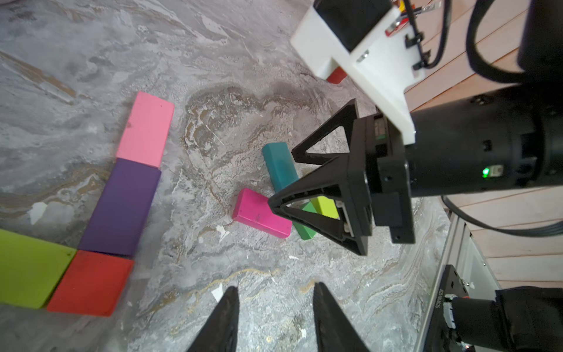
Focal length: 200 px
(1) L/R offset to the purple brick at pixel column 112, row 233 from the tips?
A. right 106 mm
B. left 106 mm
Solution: B
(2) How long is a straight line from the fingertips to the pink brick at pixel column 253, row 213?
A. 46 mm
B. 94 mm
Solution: B
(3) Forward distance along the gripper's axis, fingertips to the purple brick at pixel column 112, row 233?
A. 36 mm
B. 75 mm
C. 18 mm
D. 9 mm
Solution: A
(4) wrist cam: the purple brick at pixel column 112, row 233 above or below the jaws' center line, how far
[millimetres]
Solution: Up 2 mm.
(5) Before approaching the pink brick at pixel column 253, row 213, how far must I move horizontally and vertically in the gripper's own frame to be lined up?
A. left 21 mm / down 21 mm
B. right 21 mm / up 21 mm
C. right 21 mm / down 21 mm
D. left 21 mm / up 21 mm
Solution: A
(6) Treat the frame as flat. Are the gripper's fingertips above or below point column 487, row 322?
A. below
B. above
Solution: B
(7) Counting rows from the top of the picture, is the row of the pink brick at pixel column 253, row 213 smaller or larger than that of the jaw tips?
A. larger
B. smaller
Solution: B
